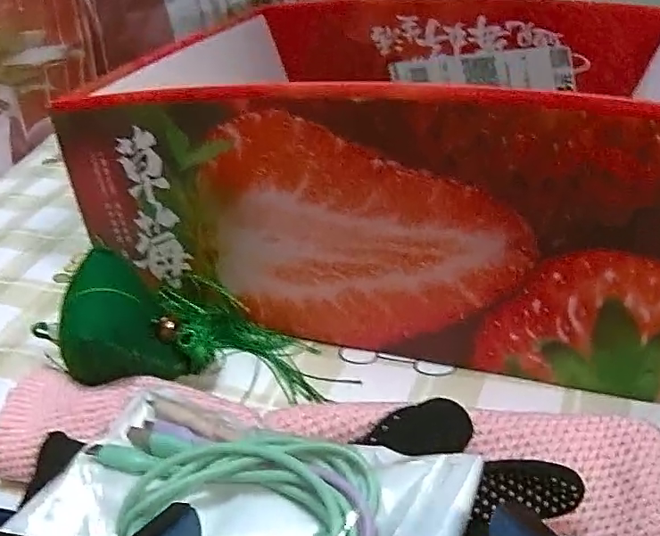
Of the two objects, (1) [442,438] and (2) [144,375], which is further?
(2) [144,375]

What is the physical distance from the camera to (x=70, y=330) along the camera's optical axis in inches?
10.68

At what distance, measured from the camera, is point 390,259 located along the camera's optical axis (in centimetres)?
27.8

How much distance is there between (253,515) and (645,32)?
36.8 centimetres

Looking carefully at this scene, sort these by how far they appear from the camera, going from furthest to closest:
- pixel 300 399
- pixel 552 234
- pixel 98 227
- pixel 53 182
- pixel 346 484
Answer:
pixel 53 182 → pixel 98 227 → pixel 300 399 → pixel 552 234 → pixel 346 484

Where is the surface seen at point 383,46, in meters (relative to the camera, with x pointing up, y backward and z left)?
(0.160, -0.461, -0.037)

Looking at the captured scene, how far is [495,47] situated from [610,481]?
31.5 centimetres

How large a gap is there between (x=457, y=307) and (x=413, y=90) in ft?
0.307

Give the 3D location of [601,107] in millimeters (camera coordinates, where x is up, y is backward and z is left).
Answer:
(56, -205, -89)

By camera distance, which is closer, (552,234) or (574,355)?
(552,234)

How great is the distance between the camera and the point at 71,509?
0.208m

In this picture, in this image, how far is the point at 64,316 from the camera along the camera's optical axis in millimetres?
277

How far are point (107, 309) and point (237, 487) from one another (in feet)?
0.363

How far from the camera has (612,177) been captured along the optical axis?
21.5 cm

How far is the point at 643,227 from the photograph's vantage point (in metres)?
0.219

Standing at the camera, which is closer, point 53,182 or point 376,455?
point 376,455

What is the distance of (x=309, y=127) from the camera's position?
0.261 metres

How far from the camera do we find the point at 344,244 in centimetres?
28.4

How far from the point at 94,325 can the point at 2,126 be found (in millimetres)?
542

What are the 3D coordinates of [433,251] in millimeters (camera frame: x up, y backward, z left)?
(7, -266, -41)

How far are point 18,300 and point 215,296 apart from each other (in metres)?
0.169

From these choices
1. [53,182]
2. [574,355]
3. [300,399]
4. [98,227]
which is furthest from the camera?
[53,182]

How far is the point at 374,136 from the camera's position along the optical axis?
0.250 m
